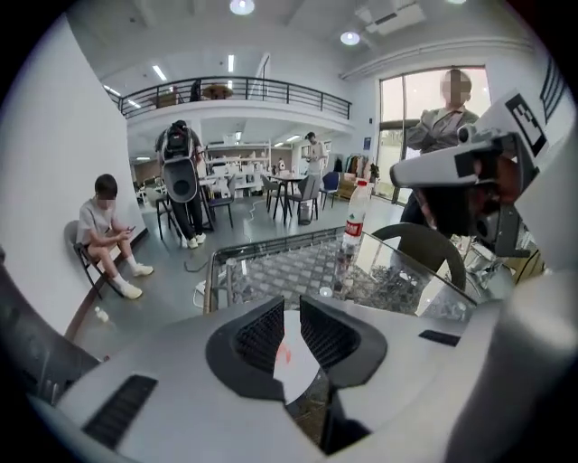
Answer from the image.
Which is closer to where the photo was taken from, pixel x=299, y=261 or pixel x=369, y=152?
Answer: Pixel x=299, y=261
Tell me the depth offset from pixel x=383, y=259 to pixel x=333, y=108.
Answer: 3.34 m
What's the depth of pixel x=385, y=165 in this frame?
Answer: 3.69 m
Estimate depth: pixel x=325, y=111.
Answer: 3.73 m
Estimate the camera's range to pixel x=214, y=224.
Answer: 2.14 m
